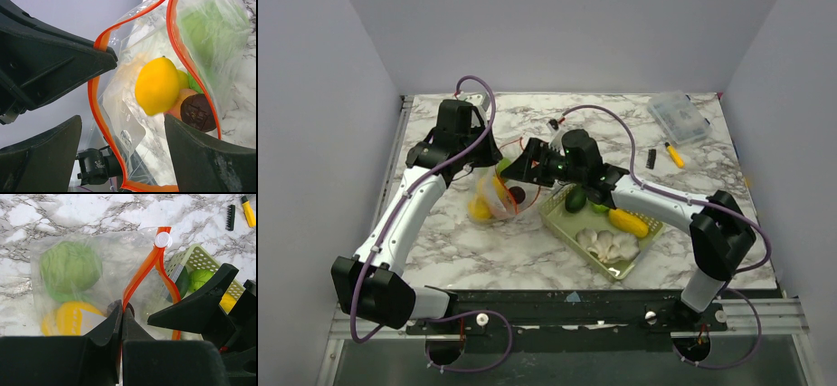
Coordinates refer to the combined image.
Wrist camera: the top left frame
Q1. Please report the distance between the lens and the yellow fruit at [156, 85].
A. 22 cm
B. 12 cm
A1. A.

Q2. If I drew a straight line from the yellow fruit at [156, 85] to the spot at pixel [99, 40], how long would it be?
A. 7 cm
B. 11 cm
A2. B.

Q3. What's the range from the camera to the spot at pixel [158, 141]?
A. 4 cm
B. 39 cm
C. 18 cm
D. 8 cm
A3. B.

Q4. Give the 3D distance separating the spot at pixel [42, 111] and the spot at pixel [94, 19].
A. 15 cm
B. 24 cm
C. 9 cm
D. 39 cm
A4. D.

Q5. does the spot at pixel [99, 40] exceed 18 cm in distance from the camera
A. Yes
B. No
A5. B.

Q6. Find the real distance, not the image one, between the spot at pixel [240, 59] and the spot at pixel [224, 28].
A. 59 cm
B. 6 cm
C. 13 cm
D. 28 cm
A6. B.

Q7. Next, the distance between the spot at pixel [59, 13] and the spot at pixel [158, 141].
A. 46 cm
B. 22 cm
A7. A.

